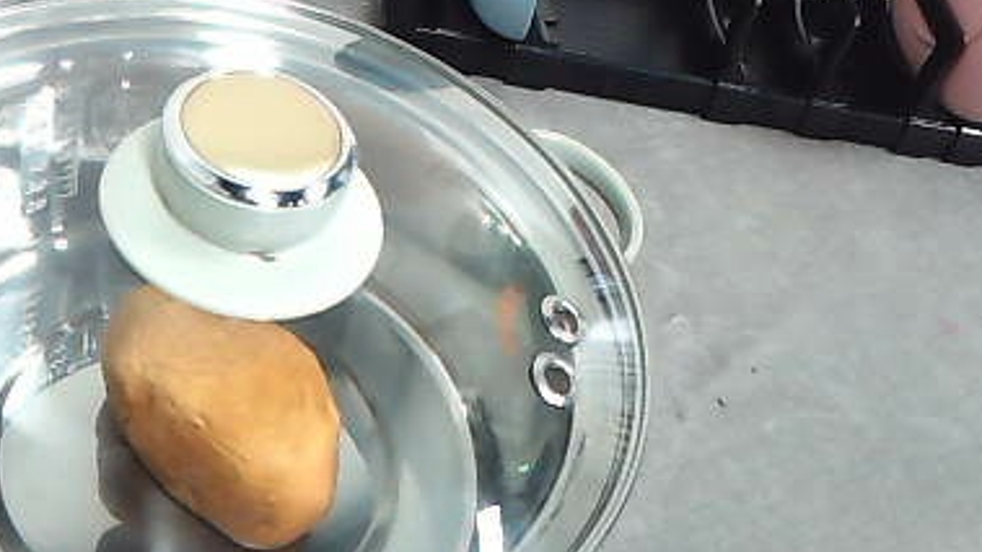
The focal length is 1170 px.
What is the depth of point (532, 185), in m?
0.39
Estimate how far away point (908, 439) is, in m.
0.56
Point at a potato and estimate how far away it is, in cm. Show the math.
Location: (224, 405)
Opposite edges: (109, 328), (335, 489)
Size in the image = sqrt((335 - 109)**2 + (489 - 328)**2) = 277 px
True size ~ 8.2 cm
Distance = focal length * true size / size in the image = 1170 * 8.2 / 277 = 34.6 cm
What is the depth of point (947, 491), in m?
0.55
